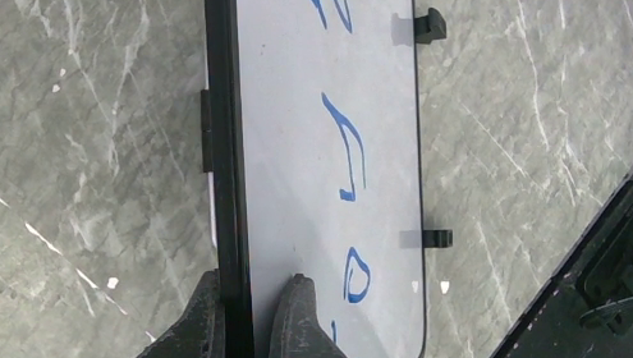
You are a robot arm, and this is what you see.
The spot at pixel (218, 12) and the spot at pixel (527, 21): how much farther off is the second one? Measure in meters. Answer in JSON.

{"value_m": 0.349}

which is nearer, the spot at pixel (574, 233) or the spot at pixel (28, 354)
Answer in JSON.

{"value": "spot at pixel (28, 354)"}

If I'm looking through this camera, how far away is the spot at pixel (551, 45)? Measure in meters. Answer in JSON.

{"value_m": 0.479}

